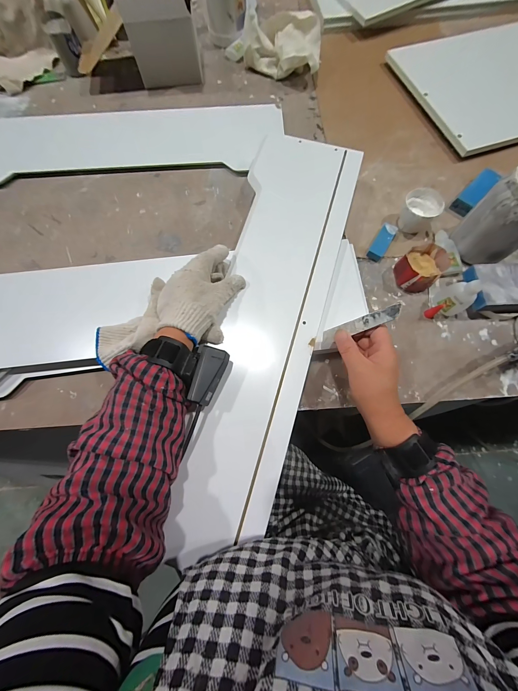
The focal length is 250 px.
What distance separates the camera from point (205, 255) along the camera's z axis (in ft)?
1.105

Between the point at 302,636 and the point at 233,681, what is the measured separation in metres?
0.048

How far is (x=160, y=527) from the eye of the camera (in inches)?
10.32

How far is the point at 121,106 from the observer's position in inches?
22.37

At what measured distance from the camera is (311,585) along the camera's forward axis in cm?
20.6

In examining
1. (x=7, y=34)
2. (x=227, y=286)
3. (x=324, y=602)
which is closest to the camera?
(x=324, y=602)

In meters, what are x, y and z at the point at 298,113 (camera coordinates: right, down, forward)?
(0.086, -0.506, 0.553)

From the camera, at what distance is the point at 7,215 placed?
0.478m

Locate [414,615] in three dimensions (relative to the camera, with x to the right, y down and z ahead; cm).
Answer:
(10.8, 18.9, 17.6)

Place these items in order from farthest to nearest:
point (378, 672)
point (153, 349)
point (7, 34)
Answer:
point (7, 34) → point (153, 349) → point (378, 672)

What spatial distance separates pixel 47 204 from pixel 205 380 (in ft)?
1.642

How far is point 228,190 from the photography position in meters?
0.488

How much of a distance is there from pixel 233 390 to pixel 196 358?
66mm

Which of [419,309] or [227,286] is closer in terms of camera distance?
[227,286]

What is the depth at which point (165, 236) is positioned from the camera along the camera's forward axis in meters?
0.459

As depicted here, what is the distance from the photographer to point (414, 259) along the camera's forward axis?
0.410 meters

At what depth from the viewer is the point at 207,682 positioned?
0.151 meters

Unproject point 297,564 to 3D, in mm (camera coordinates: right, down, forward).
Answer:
(35, 197, 228)

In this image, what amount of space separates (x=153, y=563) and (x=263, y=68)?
91.5cm

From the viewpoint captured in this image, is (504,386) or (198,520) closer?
(198,520)

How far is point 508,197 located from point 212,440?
0.509 m

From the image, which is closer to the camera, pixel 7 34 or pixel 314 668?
pixel 314 668

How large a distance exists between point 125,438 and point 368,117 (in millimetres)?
765
